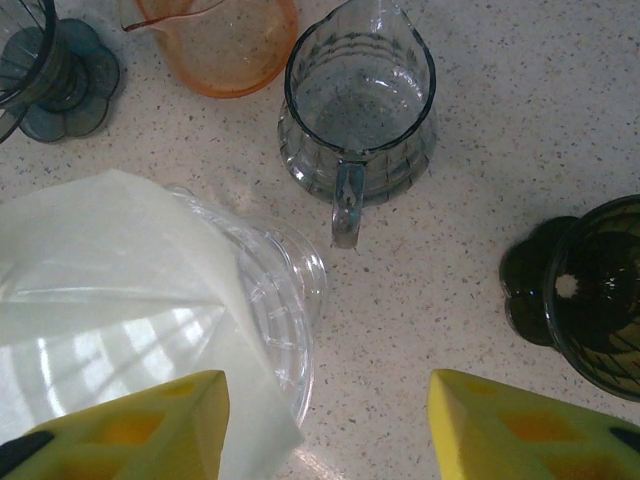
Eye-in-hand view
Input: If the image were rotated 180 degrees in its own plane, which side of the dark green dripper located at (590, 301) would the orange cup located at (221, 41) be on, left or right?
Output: Right
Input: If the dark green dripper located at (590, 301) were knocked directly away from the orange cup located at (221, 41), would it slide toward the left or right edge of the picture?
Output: Right
